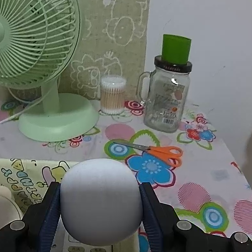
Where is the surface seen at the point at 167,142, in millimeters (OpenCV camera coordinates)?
(80, 32, 374)

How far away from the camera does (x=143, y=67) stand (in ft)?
1.559

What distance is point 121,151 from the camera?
342 mm

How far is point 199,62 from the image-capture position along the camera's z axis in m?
0.479

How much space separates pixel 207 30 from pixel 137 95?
25.6 cm

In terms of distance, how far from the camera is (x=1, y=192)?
0.458ft

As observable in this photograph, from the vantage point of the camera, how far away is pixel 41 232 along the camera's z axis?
0.068 metres

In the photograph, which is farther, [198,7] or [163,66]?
[198,7]

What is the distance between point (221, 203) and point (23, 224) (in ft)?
0.924

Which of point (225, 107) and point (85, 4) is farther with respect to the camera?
point (225, 107)

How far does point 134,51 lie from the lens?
451 millimetres

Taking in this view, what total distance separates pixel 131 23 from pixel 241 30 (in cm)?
30.8

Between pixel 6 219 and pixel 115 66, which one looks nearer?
pixel 6 219

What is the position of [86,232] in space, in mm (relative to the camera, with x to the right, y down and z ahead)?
(-20, 56, 92)

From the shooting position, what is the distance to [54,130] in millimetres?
352

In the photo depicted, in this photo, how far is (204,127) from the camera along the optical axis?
434 mm

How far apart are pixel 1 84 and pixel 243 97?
2.099 ft
